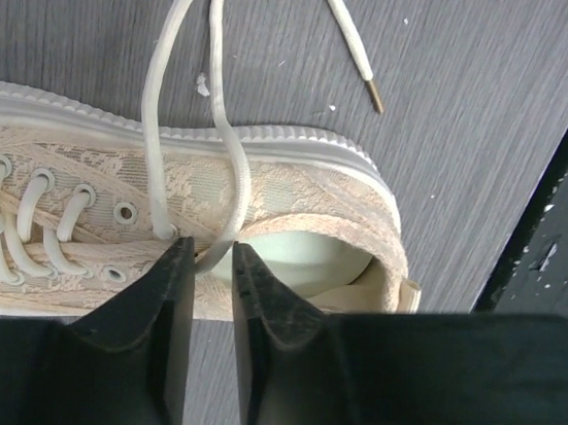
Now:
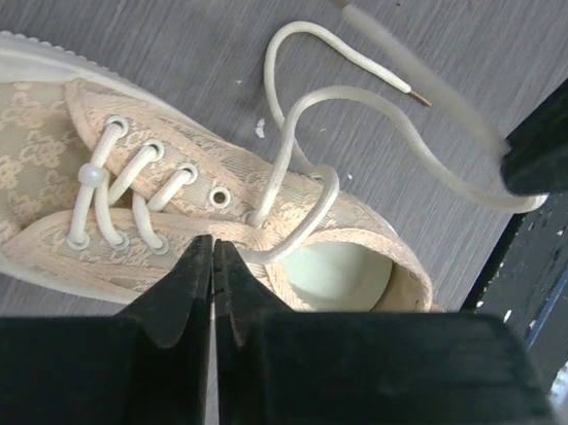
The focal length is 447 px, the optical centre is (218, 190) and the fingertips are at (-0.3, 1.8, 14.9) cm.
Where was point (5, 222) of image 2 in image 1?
out of view
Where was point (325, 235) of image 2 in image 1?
[255, 229]
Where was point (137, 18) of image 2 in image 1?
[17, 9]
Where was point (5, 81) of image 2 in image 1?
out of view
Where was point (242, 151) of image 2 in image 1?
[142, 153]
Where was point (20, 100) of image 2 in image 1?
out of view
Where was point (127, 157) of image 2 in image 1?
[19, 195]
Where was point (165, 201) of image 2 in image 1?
[69, 230]
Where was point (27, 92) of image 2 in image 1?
out of view
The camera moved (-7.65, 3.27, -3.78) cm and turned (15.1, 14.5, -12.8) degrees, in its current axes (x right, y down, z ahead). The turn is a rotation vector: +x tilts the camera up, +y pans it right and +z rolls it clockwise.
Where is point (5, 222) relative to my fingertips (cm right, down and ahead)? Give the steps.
Same point in image 1: out of view, so can't triangulate
Depth ≈ 16.8 cm
Right of the camera = (x − centre x) × depth ÷ focal length = (5 − 218) × 16.8 ÷ 447 = -8.0 cm
Down from the camera = (y − centre y) × depth ÷ focal length = (222 − 190) × 16.8 ÷ 447 = 1.2 cm
From the fingertips = (right, down, depth) − fingertips = (-8.0, 1.2, 16.8) − (-0.3, 1.8, 14.9) = (-7.7, -0.6, 1.9) cm
Is that point where the fingertips would close? no
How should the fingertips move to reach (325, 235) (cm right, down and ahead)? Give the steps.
Same point in image 1: (255, 229)
Lens distortion: small
Without the rotation = (255, 229) rotated by (-15.1, -14.5, 12.8) degrees = (116, 349)
Parallax in x = 116 − 325 = -209 px
Pixels from centre = 116 − 218 = -102 px
Depth = (focal length × move right − pixels from centre × move ahead) ÷ parallax = (447 × (-7.65) − (-102) × (-3.78)) ÷ (-209) = (-3419.55 − 385.56) ÷ (-209) = -3805.11 ÷ (-209) = 18.2 cm
Right of the camera = (x − centre x) × depth ÷ focal length = (325 − 218) × 18.2 ÷ 447 = 4.4 cm
Down from the camera = (y − centre y) × depth ÷ focal length = (235 − 190) × 18.2 ÷ 447 = 1.8 cm
From the fingertips = (right, down, depth) − fingertips = (4.4, 1.8, 18.2) − (-0.3, 1.8, 14.9) = (4.7, 0.0, 3.3) cm
Is that point where the fingertips would close? no
